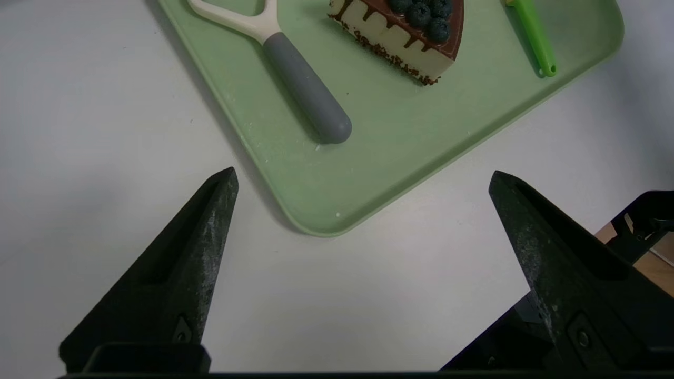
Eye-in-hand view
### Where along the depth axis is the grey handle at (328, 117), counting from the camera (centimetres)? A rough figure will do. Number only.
23

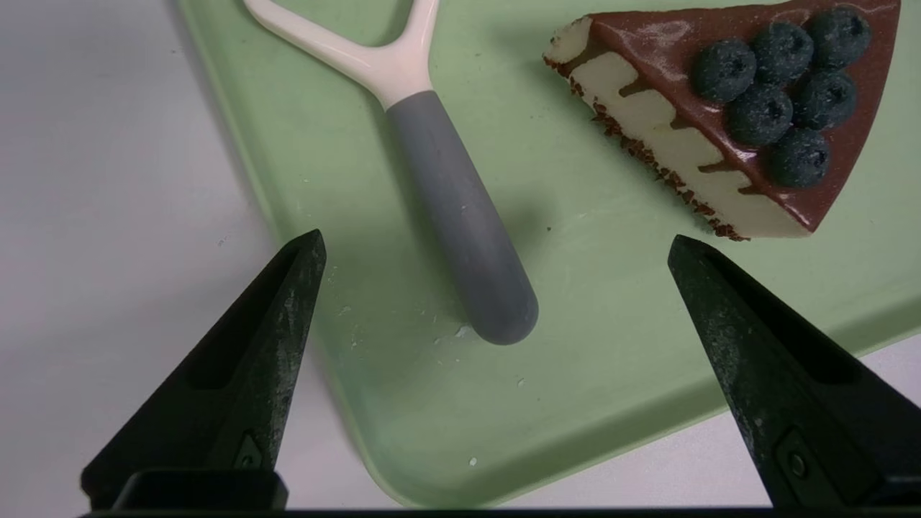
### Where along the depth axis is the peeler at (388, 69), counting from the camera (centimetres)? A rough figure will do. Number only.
14

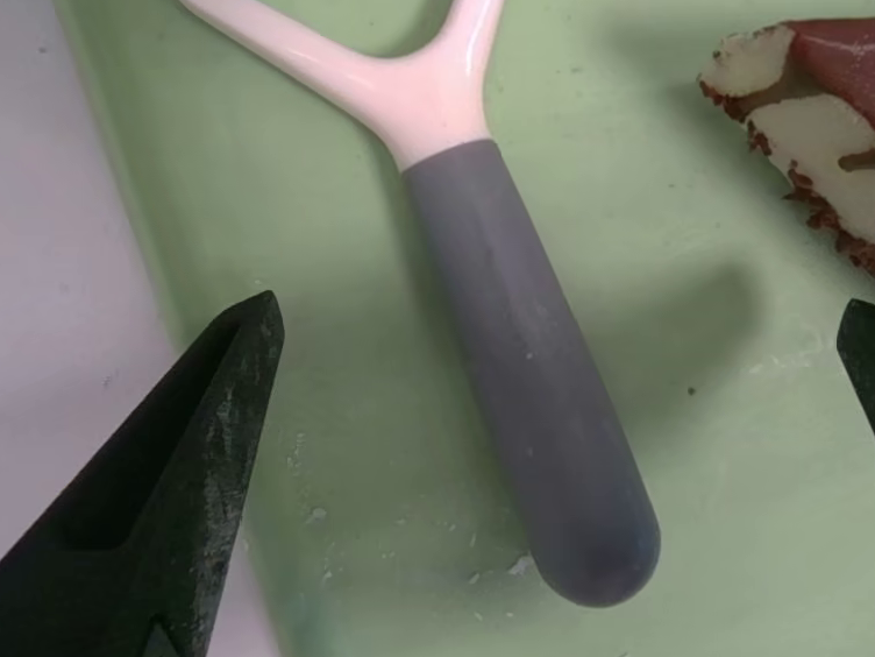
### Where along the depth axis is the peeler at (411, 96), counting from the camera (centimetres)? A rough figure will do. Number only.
13

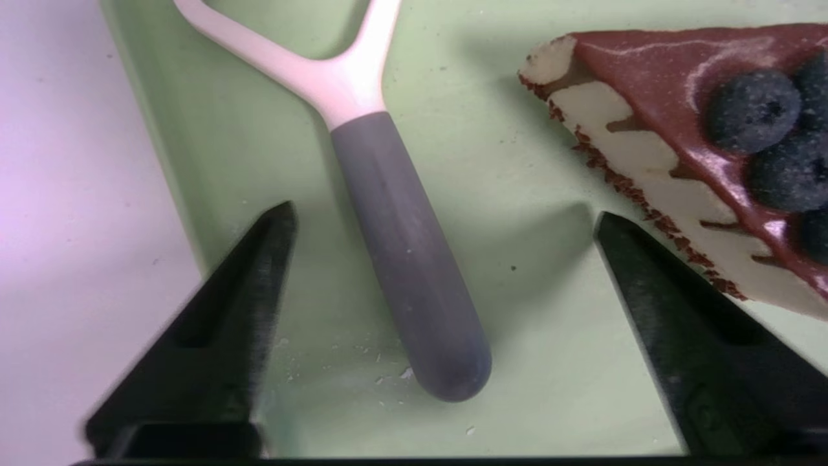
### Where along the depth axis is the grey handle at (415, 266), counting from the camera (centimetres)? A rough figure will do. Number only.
11

